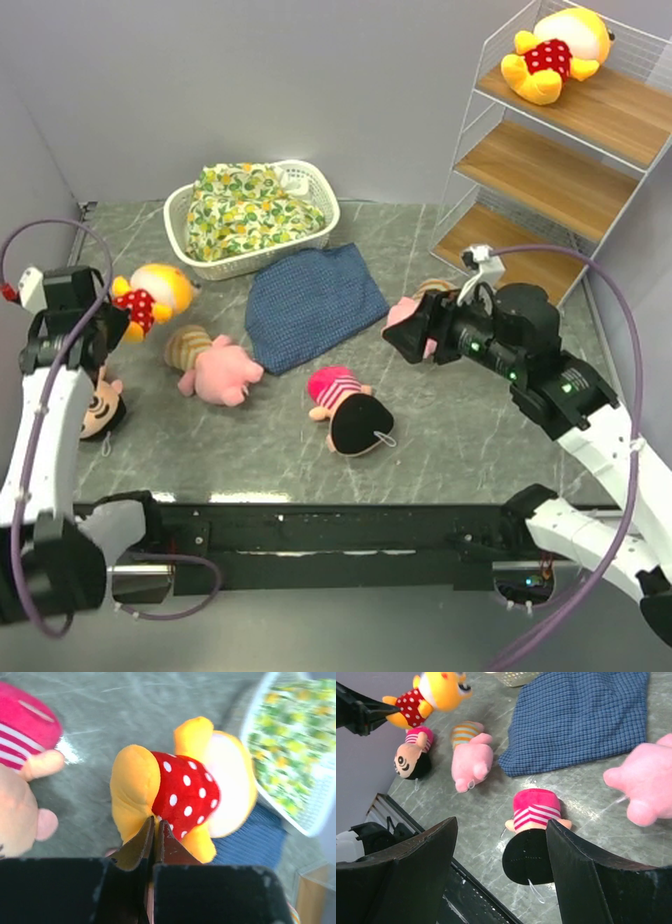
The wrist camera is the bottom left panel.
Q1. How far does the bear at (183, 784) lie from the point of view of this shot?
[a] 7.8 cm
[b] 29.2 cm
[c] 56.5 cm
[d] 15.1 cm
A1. [d]

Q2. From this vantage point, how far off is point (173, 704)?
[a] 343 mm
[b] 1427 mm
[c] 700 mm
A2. [a]

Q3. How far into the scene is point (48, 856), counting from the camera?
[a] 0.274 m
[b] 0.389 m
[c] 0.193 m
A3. [a]

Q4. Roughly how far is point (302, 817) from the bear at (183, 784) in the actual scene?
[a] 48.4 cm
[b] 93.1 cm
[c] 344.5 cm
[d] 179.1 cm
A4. [a]

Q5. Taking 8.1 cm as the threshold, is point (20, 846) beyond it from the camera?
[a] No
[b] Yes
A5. [b]

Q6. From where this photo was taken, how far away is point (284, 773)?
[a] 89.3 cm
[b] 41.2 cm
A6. [b]

